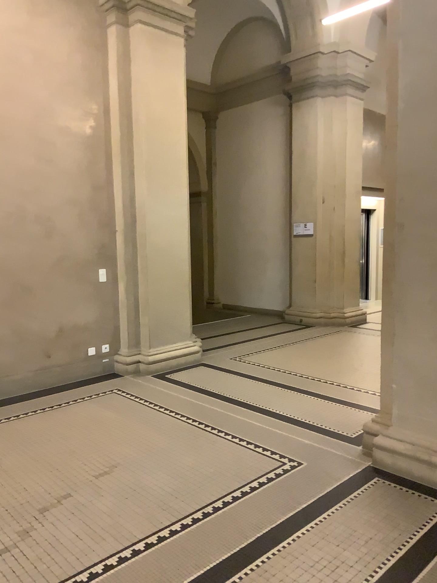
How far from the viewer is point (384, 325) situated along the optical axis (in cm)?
328

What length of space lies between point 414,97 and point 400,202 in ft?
2.11

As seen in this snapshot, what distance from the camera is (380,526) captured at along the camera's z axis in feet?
8.49

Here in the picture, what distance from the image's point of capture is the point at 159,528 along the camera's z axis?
2609mm

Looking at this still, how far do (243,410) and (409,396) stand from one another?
1635mm

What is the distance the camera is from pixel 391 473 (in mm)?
3172

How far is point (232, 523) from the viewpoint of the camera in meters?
2.65

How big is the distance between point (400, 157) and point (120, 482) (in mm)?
2745

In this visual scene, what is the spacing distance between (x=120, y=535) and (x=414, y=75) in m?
3.18

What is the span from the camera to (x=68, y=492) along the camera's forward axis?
298 centimetres

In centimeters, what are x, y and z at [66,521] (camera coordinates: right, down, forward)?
(-84, 131, 267)

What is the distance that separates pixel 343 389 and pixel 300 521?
2.34 m

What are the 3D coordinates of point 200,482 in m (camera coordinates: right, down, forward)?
(-0.11, 1.26, 3.08)

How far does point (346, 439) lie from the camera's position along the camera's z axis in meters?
3.68

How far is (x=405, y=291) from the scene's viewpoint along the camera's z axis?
10.3ft

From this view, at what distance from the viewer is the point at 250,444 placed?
3641 millimetres

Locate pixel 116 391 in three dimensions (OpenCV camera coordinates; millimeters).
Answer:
(-1026, 1077, 4883)
